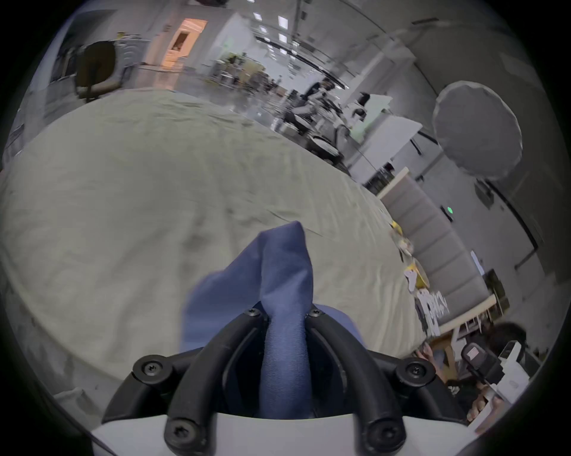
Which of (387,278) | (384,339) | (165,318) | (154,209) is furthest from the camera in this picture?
(387,278)

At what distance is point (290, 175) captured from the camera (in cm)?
61.1

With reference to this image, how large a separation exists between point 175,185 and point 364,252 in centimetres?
60.0

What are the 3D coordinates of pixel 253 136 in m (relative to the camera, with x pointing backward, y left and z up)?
(-0.692, 0.147, 0.422)

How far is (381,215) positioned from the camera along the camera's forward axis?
3.331ft

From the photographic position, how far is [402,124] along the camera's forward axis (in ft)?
7.541

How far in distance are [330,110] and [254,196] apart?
9.790ft

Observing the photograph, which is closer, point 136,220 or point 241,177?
point 136,220

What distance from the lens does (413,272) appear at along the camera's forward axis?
0.662 m

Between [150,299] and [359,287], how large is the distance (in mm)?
466

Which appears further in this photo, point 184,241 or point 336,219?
point 336,219

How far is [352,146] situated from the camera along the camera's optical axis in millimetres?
3782

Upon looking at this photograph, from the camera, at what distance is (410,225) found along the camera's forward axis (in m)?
0.985

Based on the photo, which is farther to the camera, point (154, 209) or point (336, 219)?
point (336, 219)

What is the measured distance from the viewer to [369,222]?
2.620 ft

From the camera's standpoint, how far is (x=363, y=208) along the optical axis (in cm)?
88.5

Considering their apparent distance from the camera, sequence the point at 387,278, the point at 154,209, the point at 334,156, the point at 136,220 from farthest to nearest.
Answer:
the point at 334,156 → the point at 387,278 → the point at 154,209 → the point at 136,220

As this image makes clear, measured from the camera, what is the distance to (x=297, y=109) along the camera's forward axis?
11.143 ft

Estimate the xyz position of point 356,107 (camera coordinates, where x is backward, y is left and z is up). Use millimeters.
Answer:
(-2203, -1184, 2032)

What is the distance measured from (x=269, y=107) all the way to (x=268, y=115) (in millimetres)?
1189

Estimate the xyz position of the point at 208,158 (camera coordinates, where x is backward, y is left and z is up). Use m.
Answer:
(-0.409, 0.211, 0.193)

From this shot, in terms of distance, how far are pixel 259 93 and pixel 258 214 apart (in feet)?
22.306

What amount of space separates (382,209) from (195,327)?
51.96 inches
